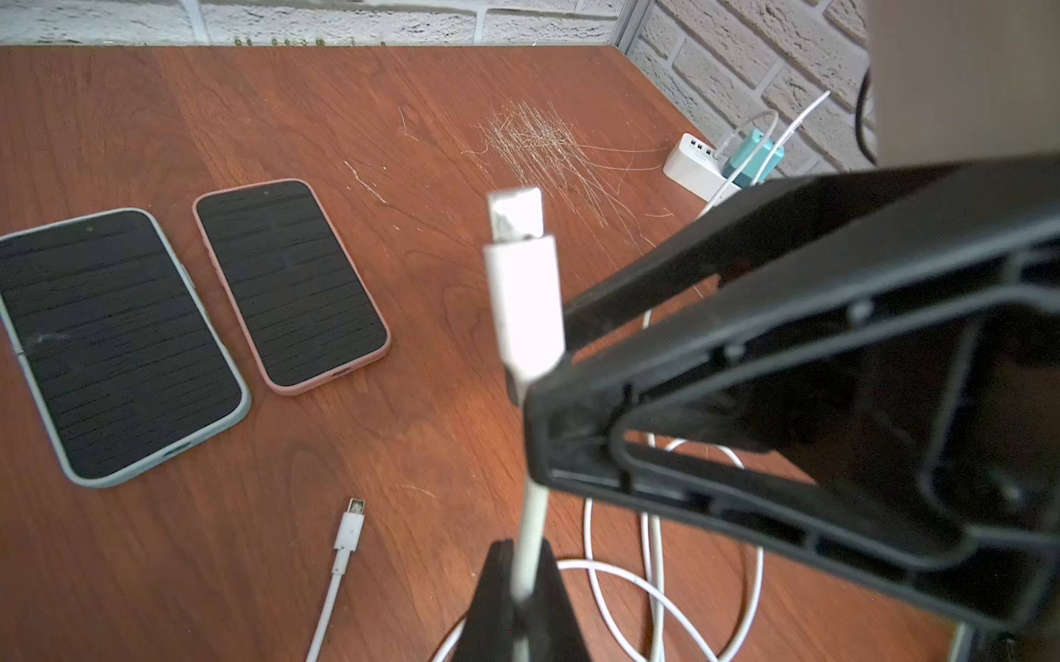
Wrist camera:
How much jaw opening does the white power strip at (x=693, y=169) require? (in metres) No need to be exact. 0.07 metres.
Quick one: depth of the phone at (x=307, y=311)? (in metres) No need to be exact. 0.24 metres.
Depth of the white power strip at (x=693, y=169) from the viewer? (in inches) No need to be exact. 17 inches.
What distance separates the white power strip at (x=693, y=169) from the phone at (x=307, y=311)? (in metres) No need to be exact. 0.43 metres.
